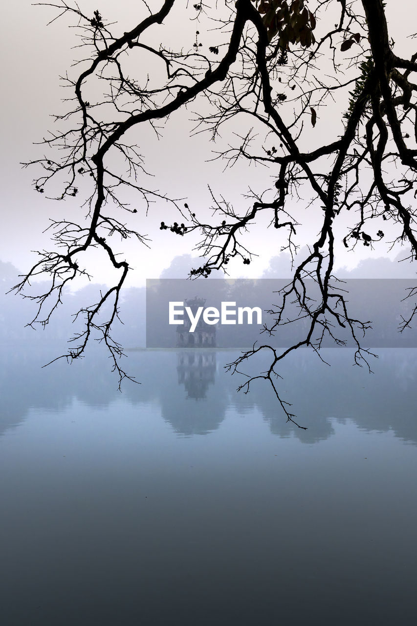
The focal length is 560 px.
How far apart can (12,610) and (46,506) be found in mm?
2344

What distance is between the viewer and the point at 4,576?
4.91 metres

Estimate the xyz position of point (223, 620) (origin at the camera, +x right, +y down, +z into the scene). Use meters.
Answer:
(0.11, 2.32, 4.23)

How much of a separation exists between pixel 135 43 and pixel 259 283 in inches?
2002

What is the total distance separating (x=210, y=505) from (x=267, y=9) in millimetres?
5295

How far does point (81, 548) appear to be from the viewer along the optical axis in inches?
217

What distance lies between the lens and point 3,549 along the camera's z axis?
215 inches

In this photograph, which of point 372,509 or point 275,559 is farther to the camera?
point 372,509

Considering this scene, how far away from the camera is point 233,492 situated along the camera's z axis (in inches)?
281

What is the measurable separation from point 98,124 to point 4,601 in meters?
3.77

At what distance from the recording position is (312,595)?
457 cm

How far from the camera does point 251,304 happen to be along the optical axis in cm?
5166

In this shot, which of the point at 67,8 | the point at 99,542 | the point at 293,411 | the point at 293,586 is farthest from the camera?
the point at 293,411

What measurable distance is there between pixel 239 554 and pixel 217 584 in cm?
59

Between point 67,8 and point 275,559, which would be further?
point 275,559

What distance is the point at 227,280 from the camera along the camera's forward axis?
5372 cm

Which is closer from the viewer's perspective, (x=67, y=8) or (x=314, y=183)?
(x=67, y=8)

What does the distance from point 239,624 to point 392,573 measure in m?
1.57

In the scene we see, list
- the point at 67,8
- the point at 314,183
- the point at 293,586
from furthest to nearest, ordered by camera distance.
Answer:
the point at 293,586, the point at 314,183, the point at 67,8

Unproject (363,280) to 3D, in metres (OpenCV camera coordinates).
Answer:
(14.75, -3.05, 53.28)

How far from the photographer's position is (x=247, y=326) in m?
46.6

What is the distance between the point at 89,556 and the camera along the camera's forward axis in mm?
5340

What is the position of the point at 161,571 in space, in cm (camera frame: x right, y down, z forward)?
(-42, 232, 501)
